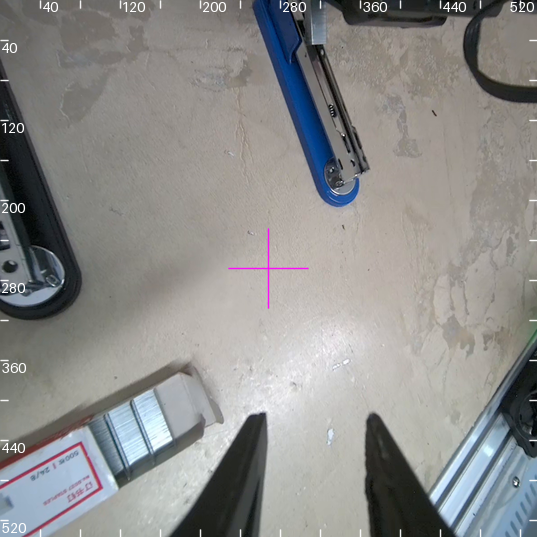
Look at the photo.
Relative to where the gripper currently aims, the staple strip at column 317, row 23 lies 0.6 centimeters right and 12.6 centimeters up.
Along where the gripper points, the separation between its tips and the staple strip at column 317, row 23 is 16.3 centimeters.
